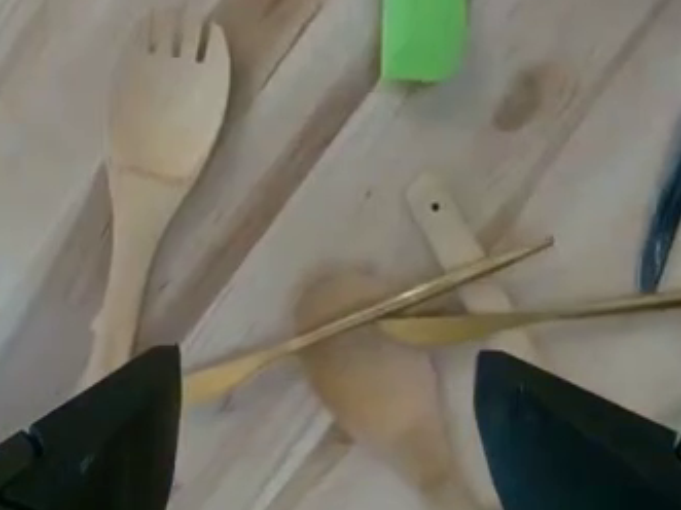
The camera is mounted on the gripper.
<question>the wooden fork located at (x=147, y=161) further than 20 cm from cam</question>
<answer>yes</answer>
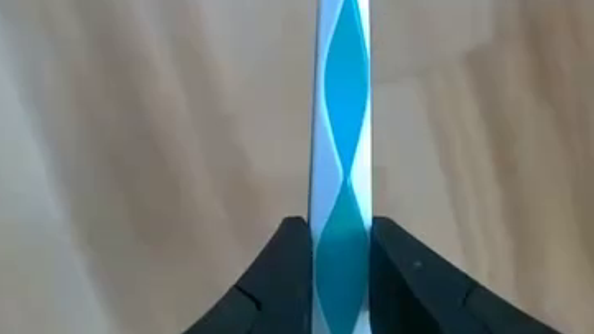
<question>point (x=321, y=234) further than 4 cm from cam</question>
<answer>yes</answer>
